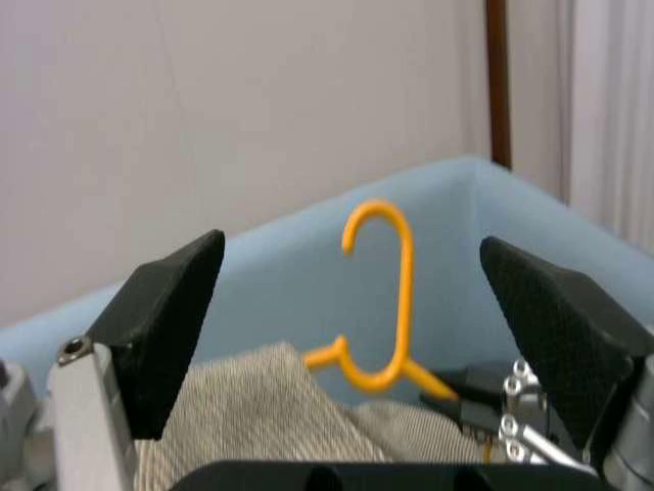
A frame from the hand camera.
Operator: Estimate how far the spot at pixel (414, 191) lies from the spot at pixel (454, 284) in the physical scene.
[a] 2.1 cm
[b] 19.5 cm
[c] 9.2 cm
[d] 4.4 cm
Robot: b
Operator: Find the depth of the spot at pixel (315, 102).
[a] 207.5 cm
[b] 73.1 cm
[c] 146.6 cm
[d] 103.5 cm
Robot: b
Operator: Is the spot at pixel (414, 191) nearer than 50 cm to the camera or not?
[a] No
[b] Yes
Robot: a
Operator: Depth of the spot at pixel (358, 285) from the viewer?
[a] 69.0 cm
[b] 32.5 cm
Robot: a
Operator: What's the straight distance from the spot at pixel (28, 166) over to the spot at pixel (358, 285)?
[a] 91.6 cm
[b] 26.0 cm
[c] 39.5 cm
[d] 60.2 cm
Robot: d
